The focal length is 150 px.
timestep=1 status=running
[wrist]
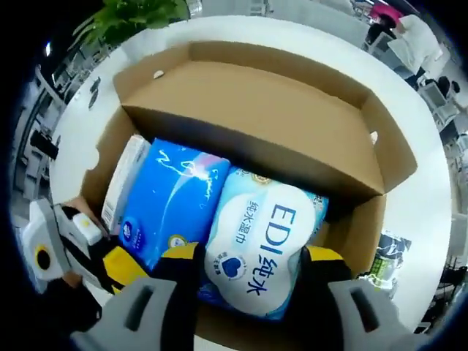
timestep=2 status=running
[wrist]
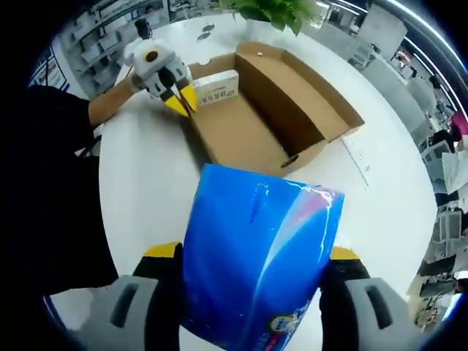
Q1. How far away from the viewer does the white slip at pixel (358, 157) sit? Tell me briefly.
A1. I'd estimate 12 inches.

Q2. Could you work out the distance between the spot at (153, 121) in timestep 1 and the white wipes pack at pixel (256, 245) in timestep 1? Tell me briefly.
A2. 6 inches or so.

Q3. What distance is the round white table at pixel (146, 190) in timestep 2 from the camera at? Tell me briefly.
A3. Looks like 10 inches.

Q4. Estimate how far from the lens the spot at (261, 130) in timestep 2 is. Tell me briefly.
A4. I'd estimate 12 inches.

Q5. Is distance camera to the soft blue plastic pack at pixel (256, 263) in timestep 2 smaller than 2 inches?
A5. no

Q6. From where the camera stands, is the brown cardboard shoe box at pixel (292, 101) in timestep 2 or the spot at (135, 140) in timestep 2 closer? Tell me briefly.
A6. The brown cardboard shoe box at pixel (292, 101) in timestep 2, it seems.

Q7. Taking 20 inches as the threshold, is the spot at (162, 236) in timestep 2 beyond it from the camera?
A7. no

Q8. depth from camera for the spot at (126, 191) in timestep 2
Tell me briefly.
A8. It's roughly 10 inches from the lens.

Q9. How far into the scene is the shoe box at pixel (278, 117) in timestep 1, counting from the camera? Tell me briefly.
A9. It's roughly 5 inches from the lens.

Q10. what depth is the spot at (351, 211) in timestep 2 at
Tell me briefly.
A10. Somewhere near 10 inches.

